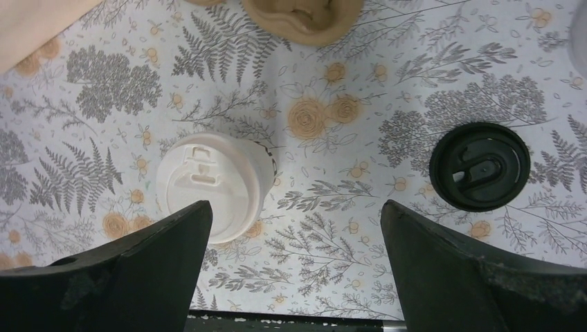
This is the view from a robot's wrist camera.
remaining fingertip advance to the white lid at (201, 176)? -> 2.3 inches
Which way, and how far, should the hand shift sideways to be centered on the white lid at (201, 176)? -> left by 2.8 inches
